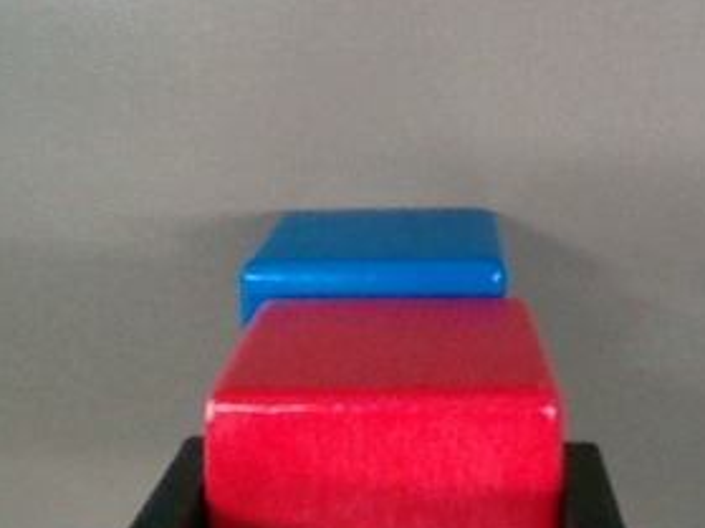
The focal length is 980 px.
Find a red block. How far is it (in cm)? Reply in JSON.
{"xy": [382, 433], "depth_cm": 13.7}
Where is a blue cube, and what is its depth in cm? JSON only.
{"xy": [387, 251], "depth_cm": 19.5}
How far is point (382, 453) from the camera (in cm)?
13.7
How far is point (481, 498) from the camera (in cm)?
13.7
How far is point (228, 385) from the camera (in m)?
0.141
